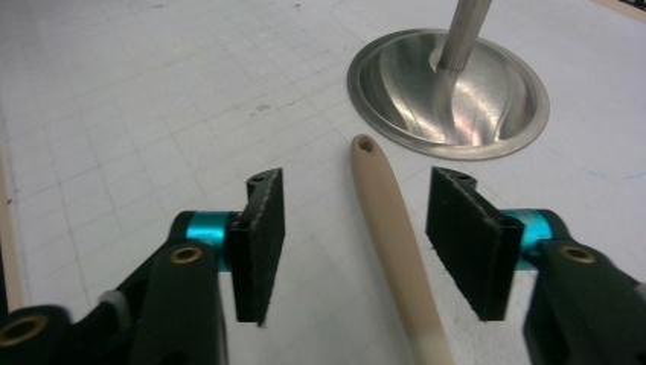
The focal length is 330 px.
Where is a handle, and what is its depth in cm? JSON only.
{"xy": [375, 181], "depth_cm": 18.2}
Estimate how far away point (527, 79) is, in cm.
24.6
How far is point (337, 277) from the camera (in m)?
0.167
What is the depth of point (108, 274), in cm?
16.9
